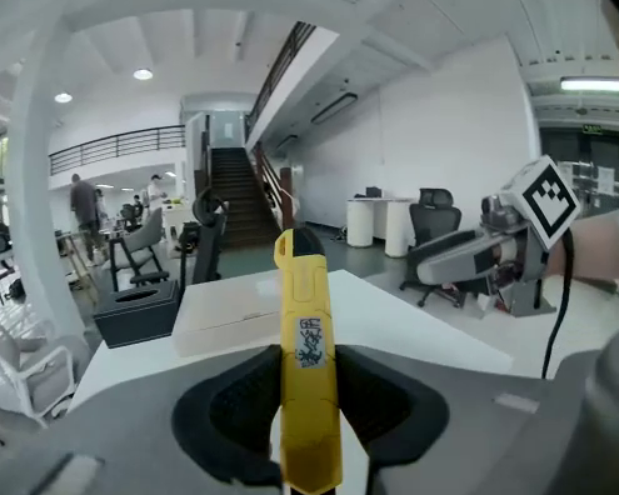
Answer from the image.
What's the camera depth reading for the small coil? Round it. This photo doesn't show any small coil.
